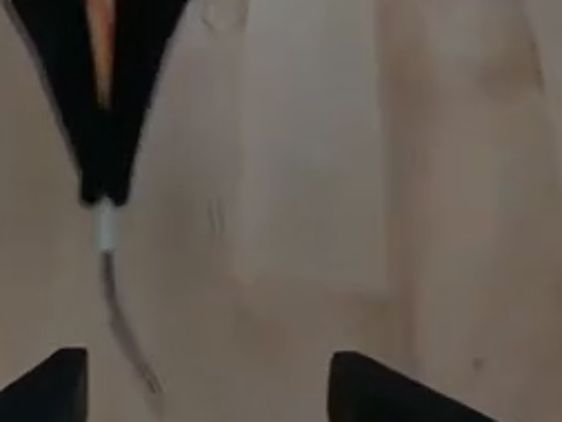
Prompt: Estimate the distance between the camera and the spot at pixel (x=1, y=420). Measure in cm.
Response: 7.4

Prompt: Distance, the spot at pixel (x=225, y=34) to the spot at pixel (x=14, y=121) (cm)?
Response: 7.4

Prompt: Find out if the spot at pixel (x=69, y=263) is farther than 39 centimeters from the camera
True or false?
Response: False

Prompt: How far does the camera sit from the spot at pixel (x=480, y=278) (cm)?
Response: 20.1

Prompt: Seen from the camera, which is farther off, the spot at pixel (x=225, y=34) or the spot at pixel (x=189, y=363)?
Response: spot at pixel (x=225, y=34)

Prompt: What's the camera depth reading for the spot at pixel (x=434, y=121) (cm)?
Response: 22.9

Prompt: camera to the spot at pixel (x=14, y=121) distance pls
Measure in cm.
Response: 20.8

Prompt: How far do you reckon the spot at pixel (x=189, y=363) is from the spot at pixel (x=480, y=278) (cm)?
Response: 8.1

